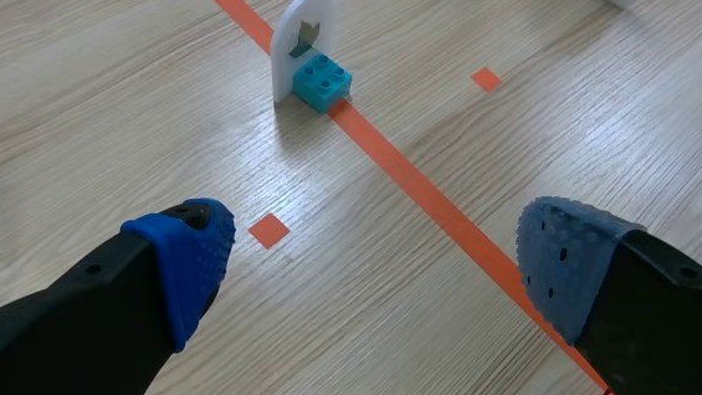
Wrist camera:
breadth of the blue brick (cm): 3.6
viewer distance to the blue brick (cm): 35.4
